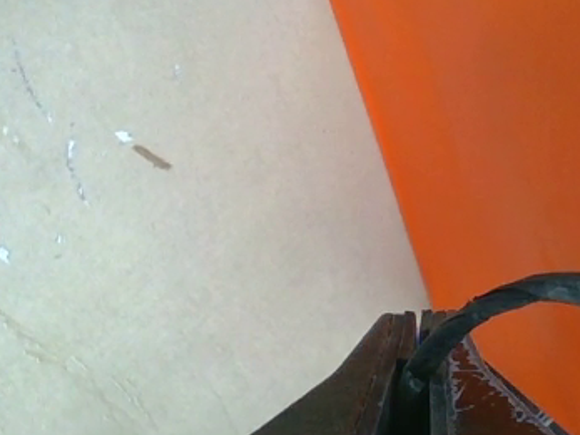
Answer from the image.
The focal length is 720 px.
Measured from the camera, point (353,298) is 39 cm away.
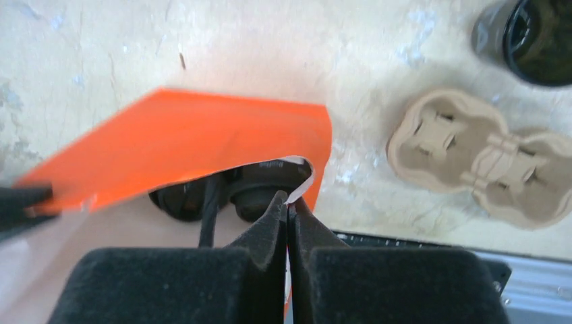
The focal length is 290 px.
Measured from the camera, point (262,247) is 8 cm away.
